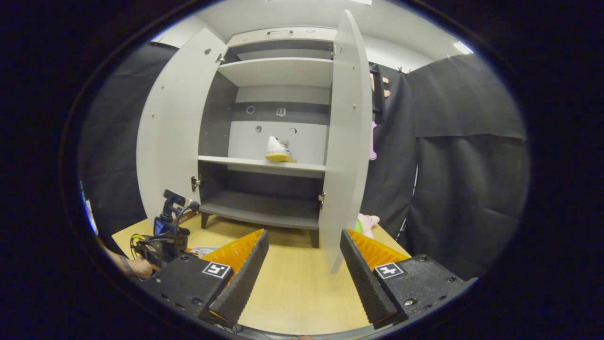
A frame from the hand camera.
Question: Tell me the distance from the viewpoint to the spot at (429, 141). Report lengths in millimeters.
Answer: Depth: 748 mm.

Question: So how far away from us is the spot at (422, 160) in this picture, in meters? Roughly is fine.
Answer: That's 0.84 m.

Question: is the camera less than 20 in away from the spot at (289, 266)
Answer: Yes

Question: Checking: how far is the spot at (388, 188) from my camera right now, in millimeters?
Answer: Close to 969 mm.

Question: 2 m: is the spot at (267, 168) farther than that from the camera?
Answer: No

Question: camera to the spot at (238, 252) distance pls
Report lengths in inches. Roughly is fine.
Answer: 4 in, roughly.

